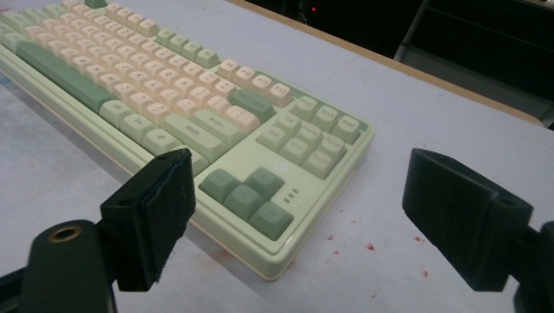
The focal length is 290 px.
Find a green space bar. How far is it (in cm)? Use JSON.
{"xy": [90, 94], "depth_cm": 20.9}
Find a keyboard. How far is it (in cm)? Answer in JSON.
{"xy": [143, 89], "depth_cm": 22.9}
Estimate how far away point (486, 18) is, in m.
1.292
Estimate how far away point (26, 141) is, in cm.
20.2
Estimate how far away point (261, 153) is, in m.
0.200
